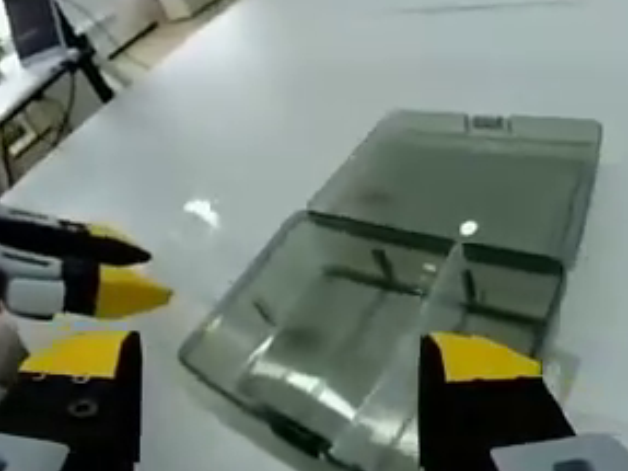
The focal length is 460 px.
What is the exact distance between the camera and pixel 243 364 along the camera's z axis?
0.881ft

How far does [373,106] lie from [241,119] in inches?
6.42

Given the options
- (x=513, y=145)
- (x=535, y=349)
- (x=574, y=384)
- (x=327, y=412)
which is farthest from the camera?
(x=513, y=145)

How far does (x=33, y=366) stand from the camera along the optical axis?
8.6 cm

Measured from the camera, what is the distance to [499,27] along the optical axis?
1.392ft

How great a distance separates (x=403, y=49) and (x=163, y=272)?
1.116ft

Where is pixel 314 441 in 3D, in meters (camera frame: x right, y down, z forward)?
(0.001, 0.085, 0.176)

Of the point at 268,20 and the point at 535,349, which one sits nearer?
the point at 535,349

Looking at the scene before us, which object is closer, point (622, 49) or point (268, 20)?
point (622, 49)

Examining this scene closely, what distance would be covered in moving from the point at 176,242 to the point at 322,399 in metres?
0.21

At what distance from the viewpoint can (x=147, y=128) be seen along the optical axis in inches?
23.41

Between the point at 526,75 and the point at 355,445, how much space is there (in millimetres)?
327

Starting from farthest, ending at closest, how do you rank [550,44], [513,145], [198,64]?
[198,64] → [550,44] → [513,145]

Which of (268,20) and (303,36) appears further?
(268,20)

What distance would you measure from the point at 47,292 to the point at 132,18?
5069 millimetres

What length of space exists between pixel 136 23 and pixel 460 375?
5.23 metres

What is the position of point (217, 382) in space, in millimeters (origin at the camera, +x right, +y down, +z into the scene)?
(-45, 73, 215)

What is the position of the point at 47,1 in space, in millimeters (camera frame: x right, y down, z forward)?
(-506, -417, 681)

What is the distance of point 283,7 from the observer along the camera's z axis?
768 millimetres

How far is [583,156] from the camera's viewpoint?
0.775 ft

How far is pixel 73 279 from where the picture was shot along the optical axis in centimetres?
21.2

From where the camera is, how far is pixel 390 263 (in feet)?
0.86

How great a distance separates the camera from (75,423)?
7.3 centimetres
